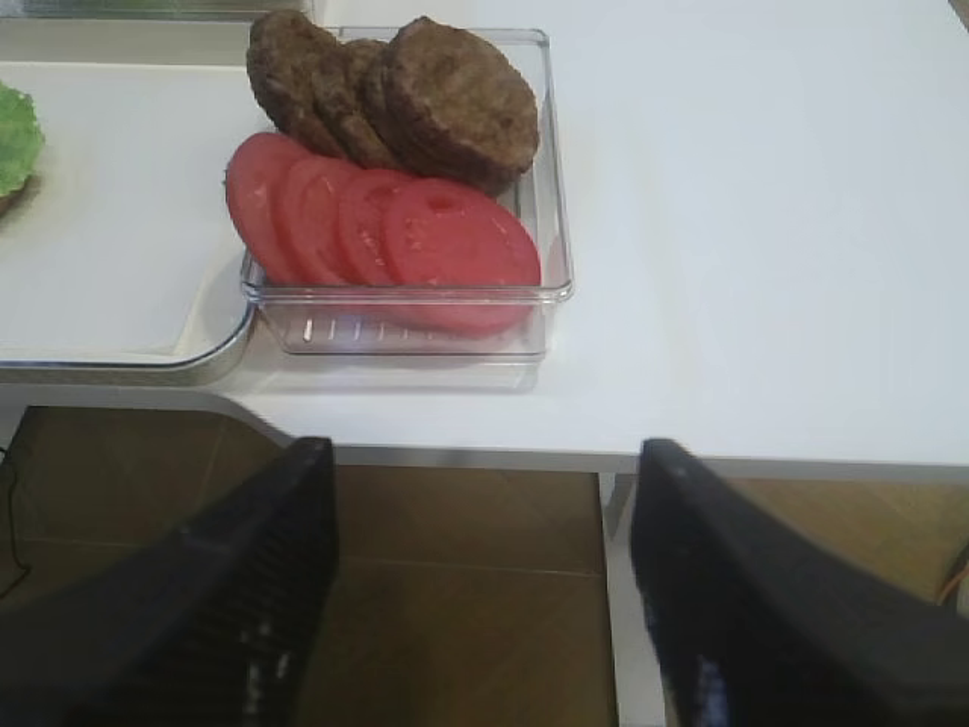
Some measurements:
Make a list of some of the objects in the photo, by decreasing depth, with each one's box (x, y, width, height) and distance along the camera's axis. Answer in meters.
1. green lettuce leaf: [0, 83, 44, 114]; 0.373 m
2. brown burger patty: [383, 18, 156, 161]; 0.365 m
3. white tray: [0, 20, 266, 363]; 0.360 m
4. brown burger patty: [357, 56, 158, 139]; 0.353 m
5. brown burger patty: [247, 11, 100, 147]; 0.351 m
6. brown burger patty: [312, 44, 88, 124]; 0.349 m
7. red tomato slice: [385, 179, 156, 157]; 0.336 m
8. red tomato slice: [338, 170, 75, 115]; 0.330 m
9. red tomato slice: [276, 156, 84, 129]; 0.317 m
10. clear plastic container: [242, 30, 330, 332]; 0.314 m
11. red tomato slice: [226, 133, 84, 152]; 0.312 m

